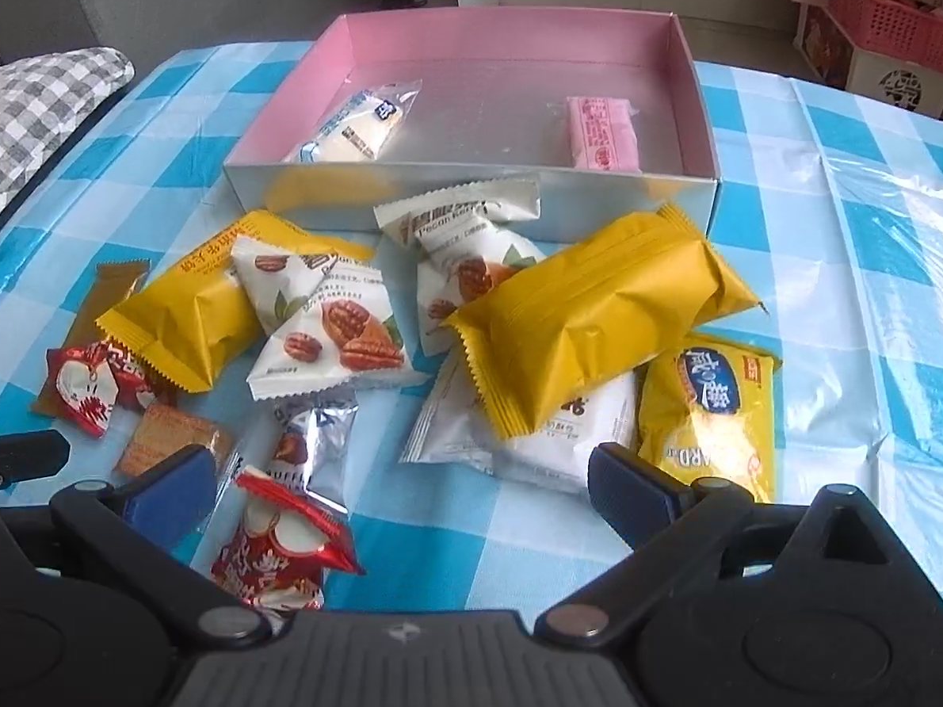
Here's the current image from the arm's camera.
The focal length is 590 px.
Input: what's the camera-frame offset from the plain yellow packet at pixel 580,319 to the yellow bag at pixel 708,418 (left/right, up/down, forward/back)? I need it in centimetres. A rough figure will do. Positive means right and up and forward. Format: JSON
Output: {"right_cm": 5, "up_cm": -3, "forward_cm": 0}
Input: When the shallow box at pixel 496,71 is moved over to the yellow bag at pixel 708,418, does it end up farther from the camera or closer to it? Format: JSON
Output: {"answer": "closer"}
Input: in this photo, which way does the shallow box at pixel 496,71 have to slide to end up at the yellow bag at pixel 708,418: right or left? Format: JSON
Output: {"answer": "right"}
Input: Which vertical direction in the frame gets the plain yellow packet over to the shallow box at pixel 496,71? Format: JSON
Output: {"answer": "up"}
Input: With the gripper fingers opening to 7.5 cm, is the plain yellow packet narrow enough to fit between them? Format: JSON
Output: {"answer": true}
